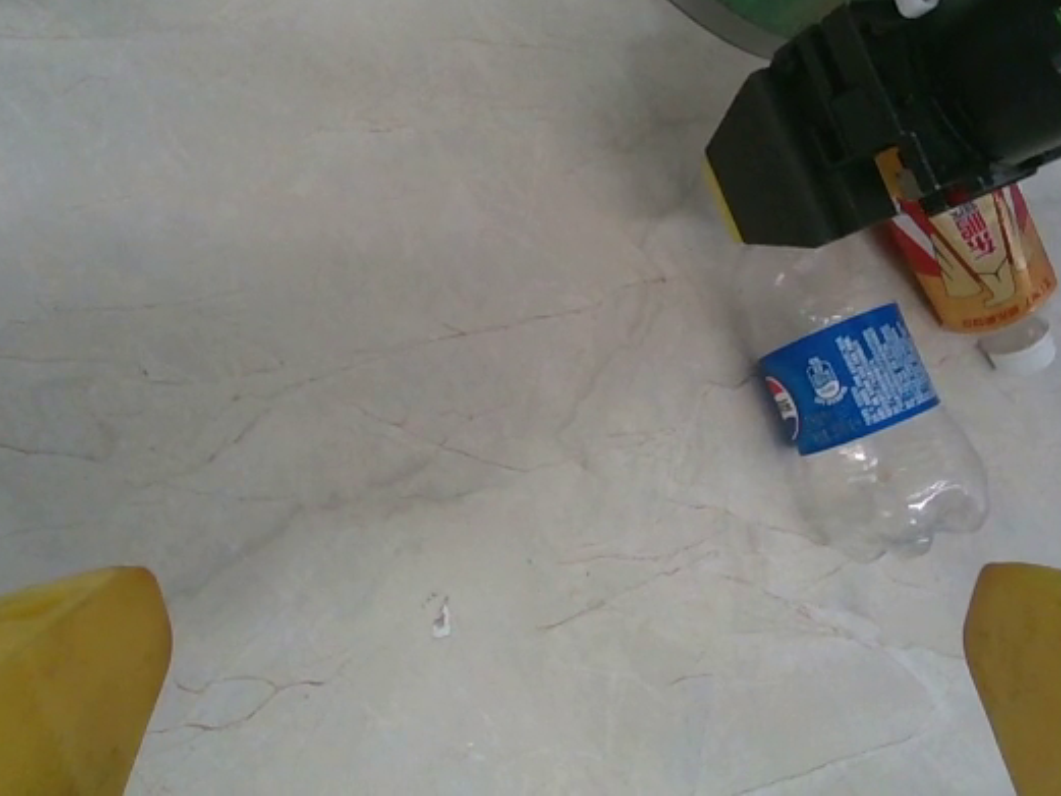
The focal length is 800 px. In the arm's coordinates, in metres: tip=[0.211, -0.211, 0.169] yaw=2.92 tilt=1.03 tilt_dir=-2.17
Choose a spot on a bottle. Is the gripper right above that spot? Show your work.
Bottle: at (888, 475)
Spot straight below the gripper: (265, 669)
Offset right in the image ≈ 0.197 m
Offset up in the image ≈ 0.066 m
Image right, in the arm's axes = (cos(yaw), sin(yaw)) = (cos(2.92), sin(2.92)) = (-0.976, 0.220)
Image up, in the arm's axes = (-sin(yaw), cos(yaw)) = (-0.220, -0.976)
Move = offset right * image right + offset up * image up = 0.197 * (-0.976, 0.220) + 0.066 * (-0.220, -0.976) = (-0.207, -0.021) m
Target = tip + move = (0.211, -0.211) + (-0.207, -0.021) = (0.004, -0.232) m
Distance to move = sqrt((-0.207)^2 + (-0.021)^2) = 0.208 m
Lined up (within 0.02 m)? 0.208 >= 0.02, so no
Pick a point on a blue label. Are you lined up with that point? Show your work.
Blue label: at (852, 379)
Spot straight below the gripper: (265, 669)
Offset right in the image ≈ 0.179 m
Offset up in the image ≈ 0.098 m
Image right, in the arm's axes = (cos(yaw), sin(yaw)) = (cos(2.92), sin(2.92)) = (-0.976, 0.220)
Image up, in the arm's axes = (-sin(yaw), cos(yaw)) = (-0.220, -0.976)
Move = offset right * image right + offset up * image up = 0.179 * (-0.976, 0.220) + 0.098 * (-0.220, -0.976) = (-0.196, -0.056) m
Target = tip + move = (0.211, -0.211) + (-0.196, -0.056) = (0.015, -0.267) m
Distance to move = sqrt((-0.196)^2 + (-0.056)^2) = 0.204 m
Lined up (within 0.02 m)? 0.204 >= 0.02, so no
